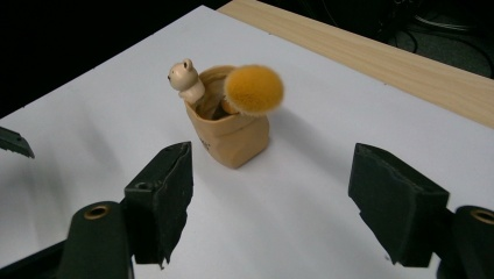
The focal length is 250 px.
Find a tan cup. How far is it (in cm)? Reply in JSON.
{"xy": [233, 136], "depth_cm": 23.0}
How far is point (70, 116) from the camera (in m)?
0.388
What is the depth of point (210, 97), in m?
0.270
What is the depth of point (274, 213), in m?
0.234
